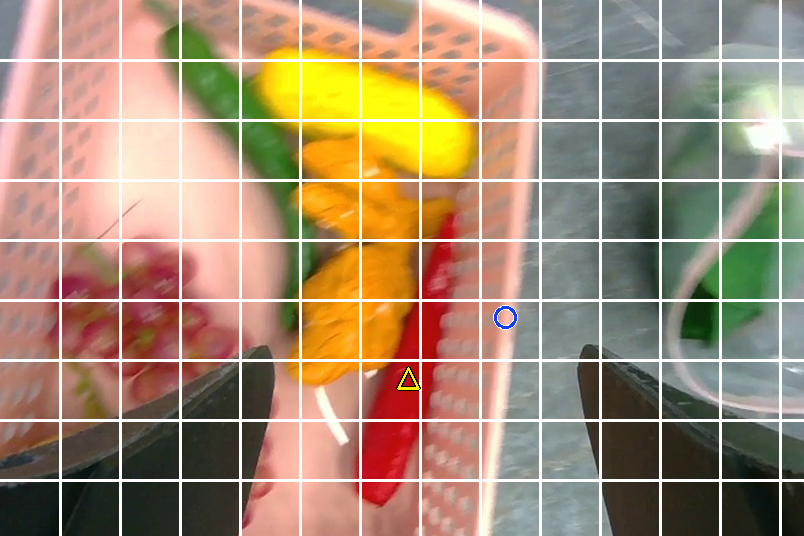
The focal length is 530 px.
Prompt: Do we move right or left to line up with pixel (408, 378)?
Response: left

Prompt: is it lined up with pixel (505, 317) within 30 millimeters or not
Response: No.

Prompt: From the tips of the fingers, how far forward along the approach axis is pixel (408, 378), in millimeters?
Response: 68

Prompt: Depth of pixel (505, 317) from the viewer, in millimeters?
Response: 246

